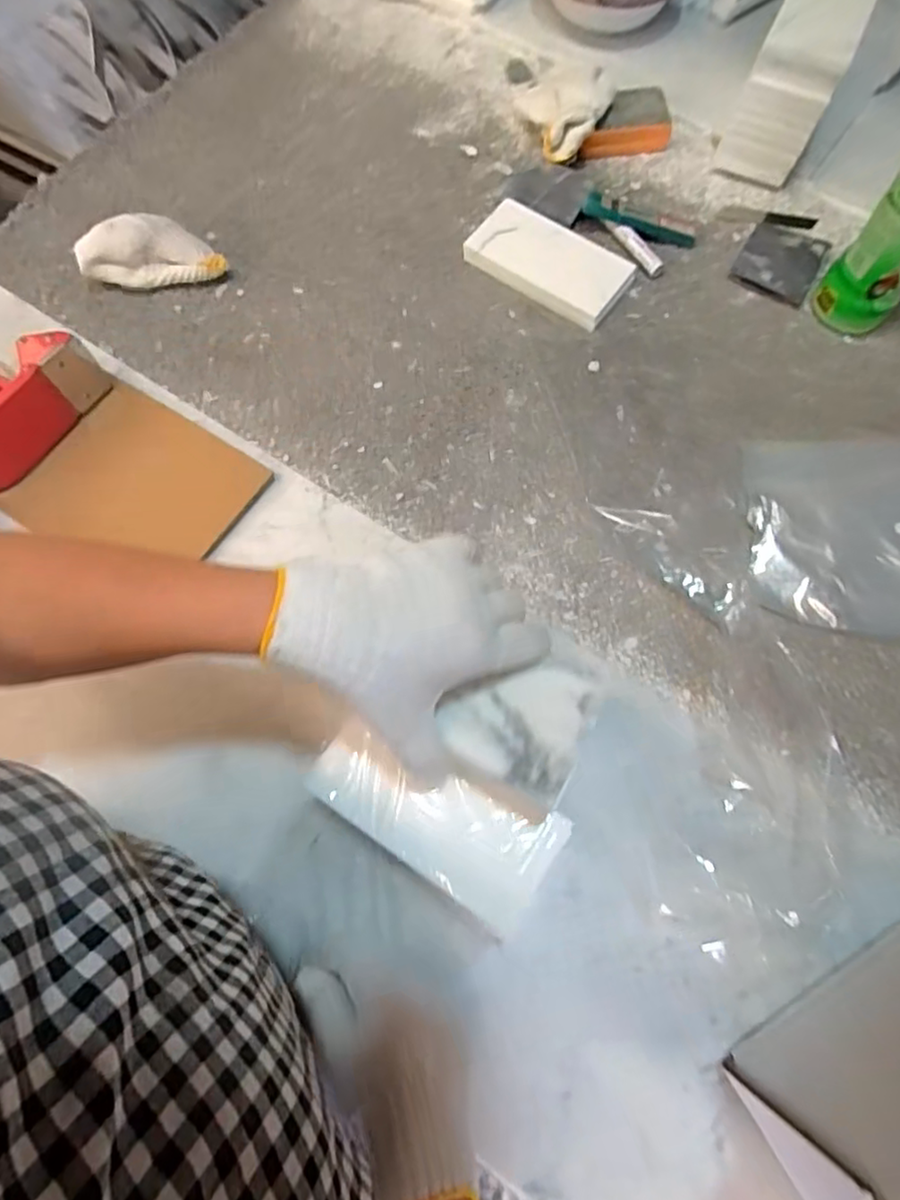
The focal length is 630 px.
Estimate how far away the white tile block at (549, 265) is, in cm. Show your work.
Endpoints: (479, 225), (618, 301)
True span ≈ 15.2 cm
Apparent span = √((618 - 479)² + (301 - 225)²) = 158 px
Depth = focal length · true span / apparent span = 630 · 15.2 / 158 = 60.6 cm
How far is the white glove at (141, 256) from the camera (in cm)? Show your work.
Endpoints: (74, 256), (224, 256)
True span ≈ 13.8 cm
Apparent span = 224 - 74 = 150 px
Depth = focal length · true span / apparent span = 630 · 13.8 / 150 = 58.0 cm
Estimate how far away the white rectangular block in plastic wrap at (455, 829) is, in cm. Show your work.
Endpoints: (334, 737), (537, 891)
True span ≈ 15.3 cm
Apparent span = √((537 - 334)² + (891 - 737)²) = 255 px
Depth = focal length · true span / apparent span = 630 · 15.3 / 255 = 37.8 cm
